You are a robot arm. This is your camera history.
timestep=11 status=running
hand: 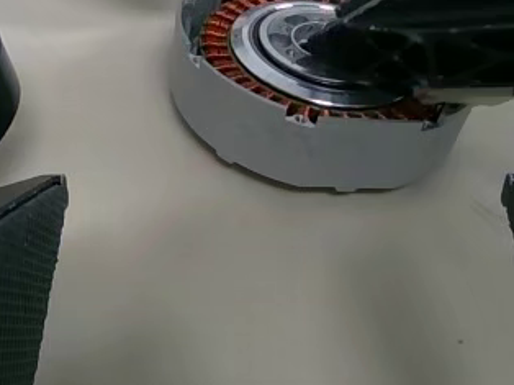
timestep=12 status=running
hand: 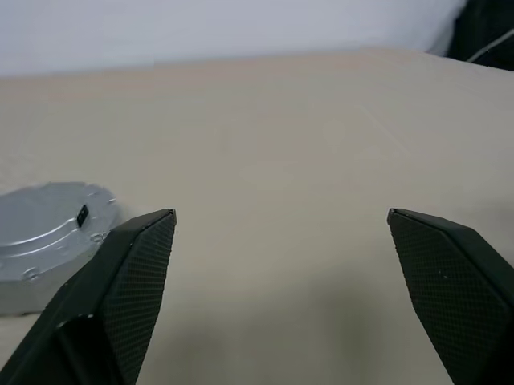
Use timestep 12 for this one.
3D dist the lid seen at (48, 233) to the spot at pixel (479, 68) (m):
0.865
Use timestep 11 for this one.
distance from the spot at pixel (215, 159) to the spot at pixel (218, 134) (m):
0.010
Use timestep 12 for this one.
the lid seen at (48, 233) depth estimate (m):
0.164
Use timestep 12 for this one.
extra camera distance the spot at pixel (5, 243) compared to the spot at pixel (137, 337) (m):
0.087
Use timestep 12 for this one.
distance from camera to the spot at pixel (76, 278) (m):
0.062
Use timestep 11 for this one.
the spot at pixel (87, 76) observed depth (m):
0.201
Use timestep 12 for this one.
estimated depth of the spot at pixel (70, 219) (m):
0.175
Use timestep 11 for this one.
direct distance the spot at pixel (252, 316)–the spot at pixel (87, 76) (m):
0.100
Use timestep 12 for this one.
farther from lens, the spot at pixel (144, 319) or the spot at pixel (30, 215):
spot at pixel (30, 215)
